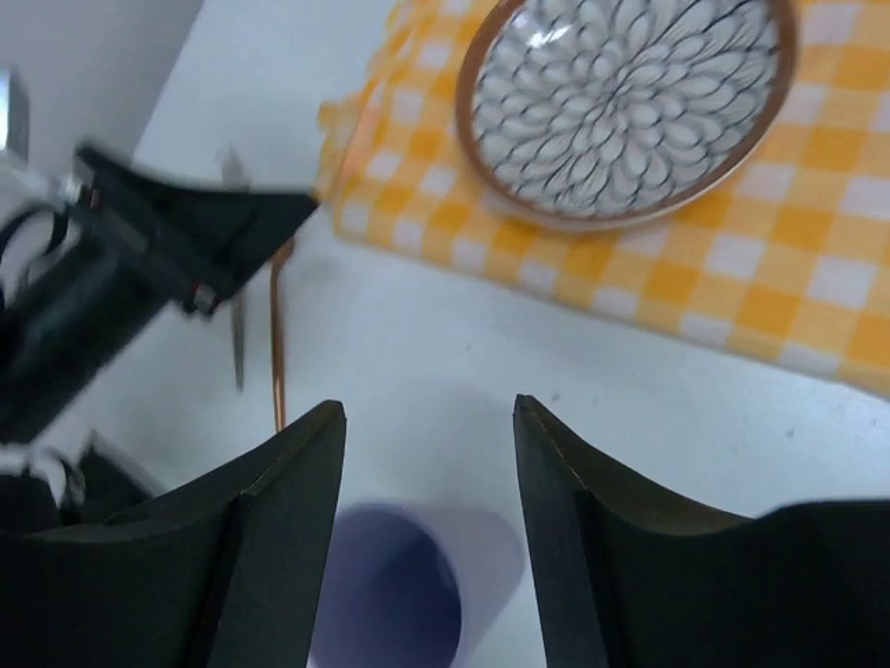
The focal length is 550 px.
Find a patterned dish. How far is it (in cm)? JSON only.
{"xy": [607, 110], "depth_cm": 36.0}
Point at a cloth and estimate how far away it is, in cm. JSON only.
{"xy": [771, 270], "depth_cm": 29.6}
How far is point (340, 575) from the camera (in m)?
0.269
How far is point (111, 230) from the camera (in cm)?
26.8
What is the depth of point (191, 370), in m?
0.488
